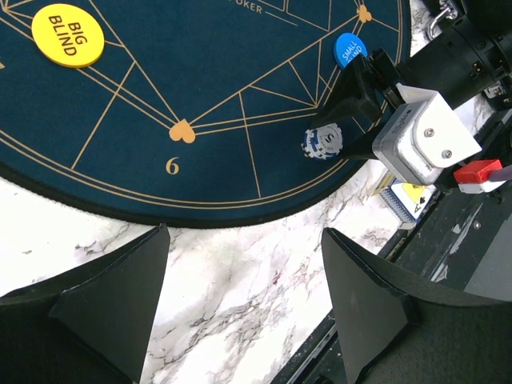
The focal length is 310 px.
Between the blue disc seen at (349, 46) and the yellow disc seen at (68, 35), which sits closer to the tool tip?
yellow disc
